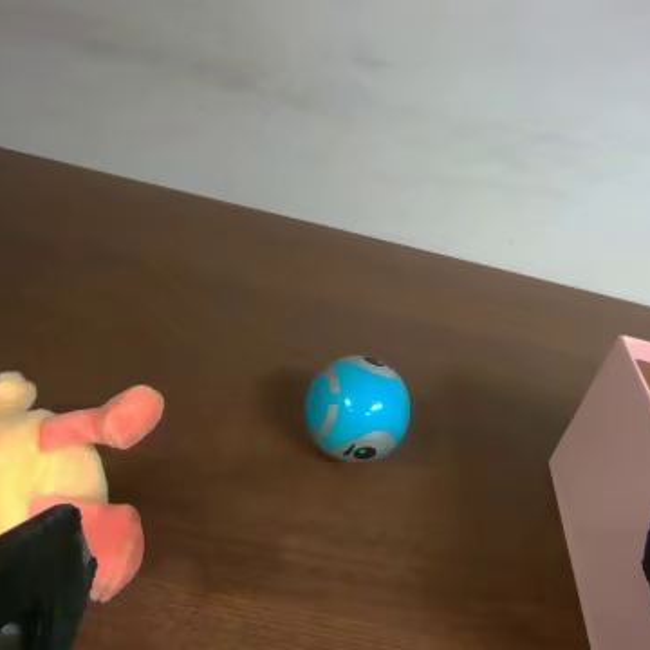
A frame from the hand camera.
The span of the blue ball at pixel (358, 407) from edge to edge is 58 millimeters.
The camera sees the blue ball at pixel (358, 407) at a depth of 310 millimeters.
